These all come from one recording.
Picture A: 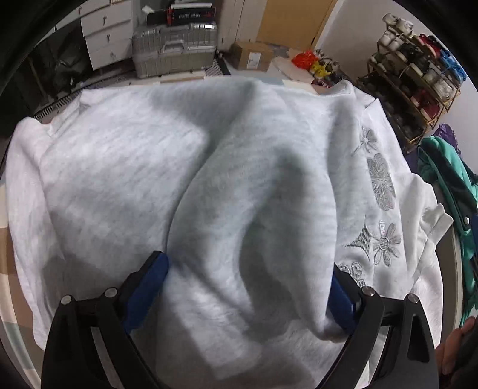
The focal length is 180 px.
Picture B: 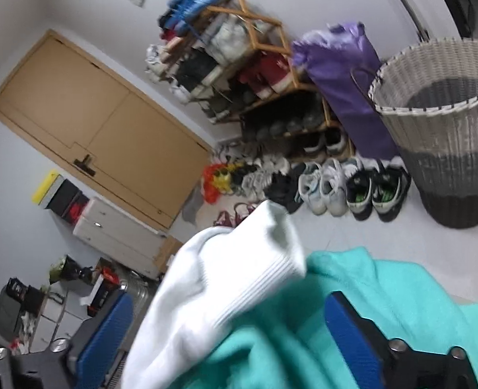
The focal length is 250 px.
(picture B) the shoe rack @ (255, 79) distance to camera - 0.858 m.
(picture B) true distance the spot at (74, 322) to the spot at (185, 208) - 1.284 m.
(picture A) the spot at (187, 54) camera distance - 0.717 m.
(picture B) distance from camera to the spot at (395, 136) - 0.465 m.
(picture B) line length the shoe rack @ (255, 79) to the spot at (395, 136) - 0.572 m.
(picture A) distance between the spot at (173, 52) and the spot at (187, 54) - 0.080 m.
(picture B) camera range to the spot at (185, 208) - 2.047 m.
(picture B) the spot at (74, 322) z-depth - 1.231 m.
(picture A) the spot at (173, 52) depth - 0.682 m.
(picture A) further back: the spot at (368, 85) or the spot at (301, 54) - The spot at (301, 54).
